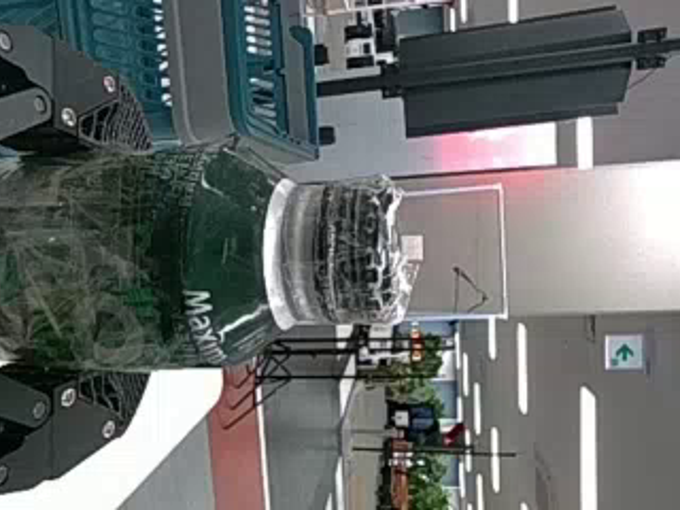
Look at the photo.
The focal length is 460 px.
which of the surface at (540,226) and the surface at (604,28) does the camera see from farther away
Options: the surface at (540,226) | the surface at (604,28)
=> the surface at (540,226)
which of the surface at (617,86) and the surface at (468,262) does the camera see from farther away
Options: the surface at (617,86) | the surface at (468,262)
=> the surface at (468,262)
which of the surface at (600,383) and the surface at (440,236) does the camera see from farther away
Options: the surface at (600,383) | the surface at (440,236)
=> the surface at (600,383)
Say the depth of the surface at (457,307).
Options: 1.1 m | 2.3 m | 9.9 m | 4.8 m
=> 2.3 m
